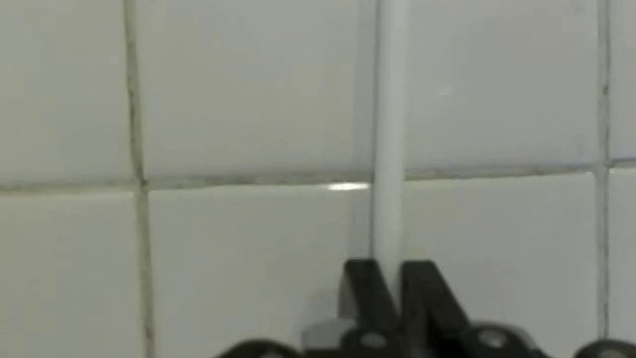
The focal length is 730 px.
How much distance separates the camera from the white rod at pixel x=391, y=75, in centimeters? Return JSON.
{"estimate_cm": 18.4}
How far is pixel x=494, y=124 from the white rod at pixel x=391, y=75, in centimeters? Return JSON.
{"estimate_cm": 2.9}
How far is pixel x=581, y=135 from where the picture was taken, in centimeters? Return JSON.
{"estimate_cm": 18.9}
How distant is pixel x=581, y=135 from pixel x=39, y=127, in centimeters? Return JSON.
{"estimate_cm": 13.9}
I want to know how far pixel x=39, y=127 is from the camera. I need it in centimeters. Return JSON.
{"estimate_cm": 18.8}
